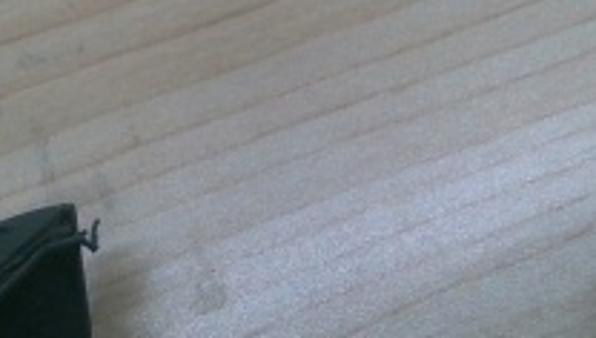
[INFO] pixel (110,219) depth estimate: 10.9 cm.
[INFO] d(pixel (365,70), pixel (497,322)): 5.2 cm.
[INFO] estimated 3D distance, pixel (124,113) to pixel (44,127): 1.5 cm.
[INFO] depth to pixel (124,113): 11.6 cm.
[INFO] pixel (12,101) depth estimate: 11.7 cm.
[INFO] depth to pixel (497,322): 10.2 cm.
